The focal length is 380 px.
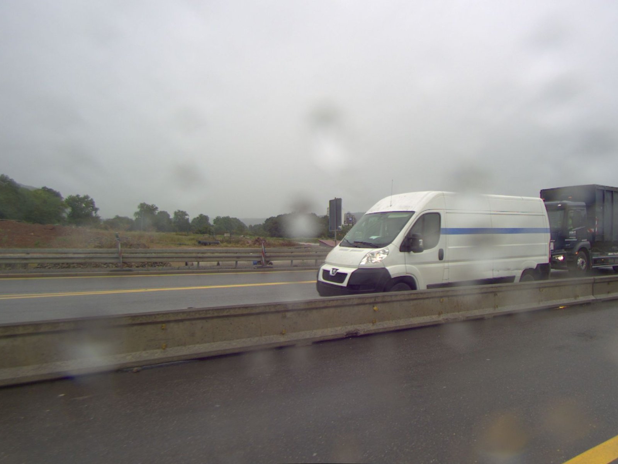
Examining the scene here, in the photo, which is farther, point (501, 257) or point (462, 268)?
point (501, 257)

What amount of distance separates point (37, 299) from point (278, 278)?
6.32 m

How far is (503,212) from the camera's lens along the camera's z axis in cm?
858

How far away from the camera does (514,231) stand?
8.69 meters

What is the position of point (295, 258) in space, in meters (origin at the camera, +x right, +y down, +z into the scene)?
(-0.75, 1.46, 21.48)

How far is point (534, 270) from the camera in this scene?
8444 millimetres

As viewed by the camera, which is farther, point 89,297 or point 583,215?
point 583,215

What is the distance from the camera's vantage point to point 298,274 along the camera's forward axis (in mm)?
14354

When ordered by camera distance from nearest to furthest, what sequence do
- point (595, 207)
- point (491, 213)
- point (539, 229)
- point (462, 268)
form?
point (462, 268) → point (491, 213) → point (539, 229) → point (595, 207)

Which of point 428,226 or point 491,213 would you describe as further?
point 491,213

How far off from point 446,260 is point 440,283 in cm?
48

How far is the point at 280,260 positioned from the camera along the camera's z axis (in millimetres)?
20903

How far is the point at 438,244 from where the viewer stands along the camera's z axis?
295 inches

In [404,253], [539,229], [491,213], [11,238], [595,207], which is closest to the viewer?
[404,253]

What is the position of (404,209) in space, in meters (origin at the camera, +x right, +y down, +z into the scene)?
(2.09, -0.47, 8.23)

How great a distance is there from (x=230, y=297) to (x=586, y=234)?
15.9m

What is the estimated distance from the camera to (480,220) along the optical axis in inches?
321

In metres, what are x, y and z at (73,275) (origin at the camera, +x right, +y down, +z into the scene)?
(-7.96, 1.43, 13.29)

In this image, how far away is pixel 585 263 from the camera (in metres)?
15.7

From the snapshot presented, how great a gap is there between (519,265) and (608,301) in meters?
2.65

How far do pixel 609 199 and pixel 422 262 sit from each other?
1456 centimetres

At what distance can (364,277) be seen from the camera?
7548 mm

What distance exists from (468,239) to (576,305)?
3.05m
